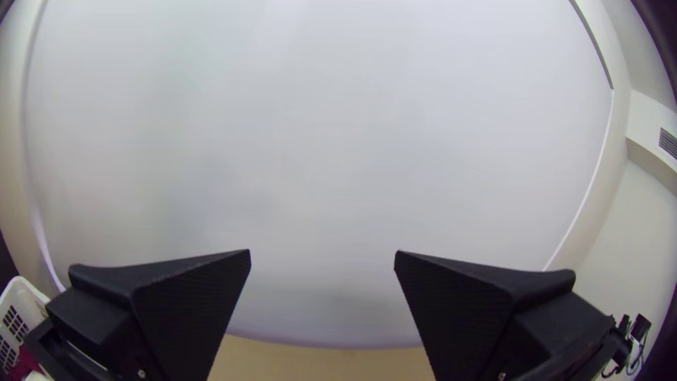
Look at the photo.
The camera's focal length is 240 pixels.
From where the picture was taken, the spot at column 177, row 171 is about 0.379 meters away.
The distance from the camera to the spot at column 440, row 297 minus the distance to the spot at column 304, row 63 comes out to -0.260 meters.
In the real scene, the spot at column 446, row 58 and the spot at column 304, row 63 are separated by 0.253 meters, point to point.
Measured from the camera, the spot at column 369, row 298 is 0.581 meters away.
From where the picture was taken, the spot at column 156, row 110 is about 0.323 meters away.
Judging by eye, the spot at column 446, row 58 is 0.343 meters from the camera.
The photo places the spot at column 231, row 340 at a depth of 0.472 meters.
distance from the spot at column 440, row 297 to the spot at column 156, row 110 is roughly 0.443 meters
